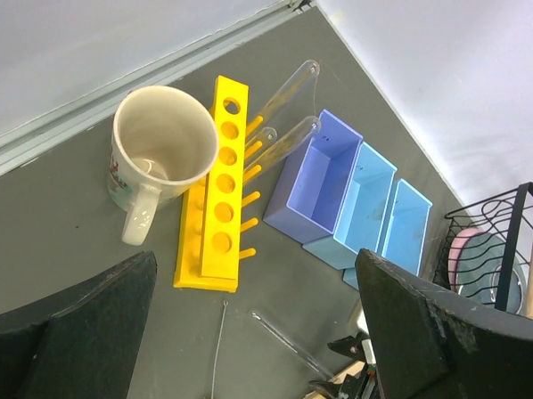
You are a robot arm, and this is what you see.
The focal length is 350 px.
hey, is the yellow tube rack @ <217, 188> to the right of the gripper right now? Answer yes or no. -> no
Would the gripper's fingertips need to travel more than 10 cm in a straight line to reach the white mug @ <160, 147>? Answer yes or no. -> yes
